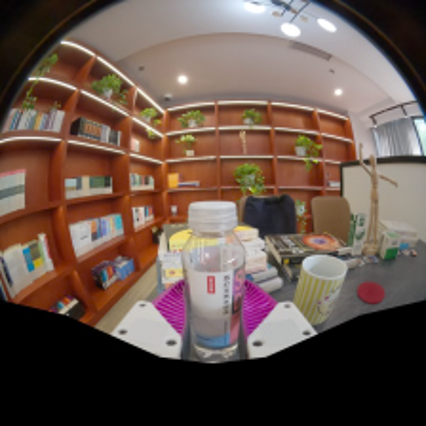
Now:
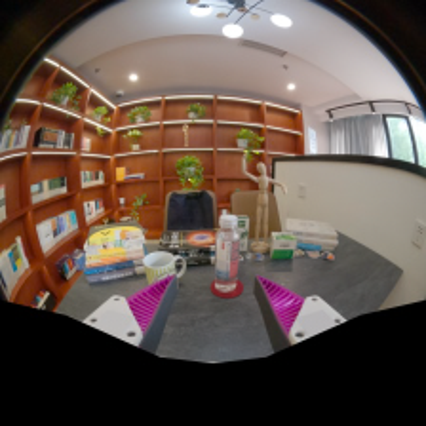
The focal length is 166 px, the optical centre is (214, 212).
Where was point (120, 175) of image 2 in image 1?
[173, 182]
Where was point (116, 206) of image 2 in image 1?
[168, 214]
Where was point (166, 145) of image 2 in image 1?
[222, 152]
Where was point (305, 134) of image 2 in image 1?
[355, 141]
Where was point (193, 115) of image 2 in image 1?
[249, 120]
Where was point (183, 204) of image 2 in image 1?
[262, 209]
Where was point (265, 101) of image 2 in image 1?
[316, 108]
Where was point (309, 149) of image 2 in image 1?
[360, 156]
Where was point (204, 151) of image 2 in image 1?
[263, 158]
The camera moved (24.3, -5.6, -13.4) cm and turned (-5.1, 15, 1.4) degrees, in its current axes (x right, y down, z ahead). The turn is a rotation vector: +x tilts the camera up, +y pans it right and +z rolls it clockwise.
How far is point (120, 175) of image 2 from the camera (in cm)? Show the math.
In image 1: (173, 182)
Lens distortion: too large to triangulate
Depth by eye ≈ 230.5 cm
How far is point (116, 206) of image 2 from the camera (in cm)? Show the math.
In image 1: (168, 214)
Lens distortion: too large to triangulate
Depth by eye ≈ 242.0 cm
